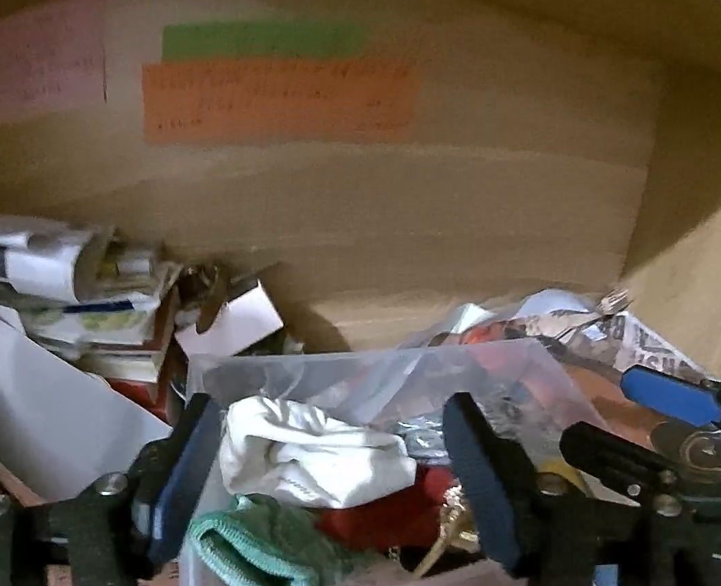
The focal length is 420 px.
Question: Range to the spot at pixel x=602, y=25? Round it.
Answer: 27 cm

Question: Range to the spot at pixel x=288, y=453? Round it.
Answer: 25 cm

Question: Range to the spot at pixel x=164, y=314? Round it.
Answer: 26 cm

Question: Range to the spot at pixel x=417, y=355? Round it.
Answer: 29 cm

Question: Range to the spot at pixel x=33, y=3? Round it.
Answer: 18 cm

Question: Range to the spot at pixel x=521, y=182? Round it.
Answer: 38 cm

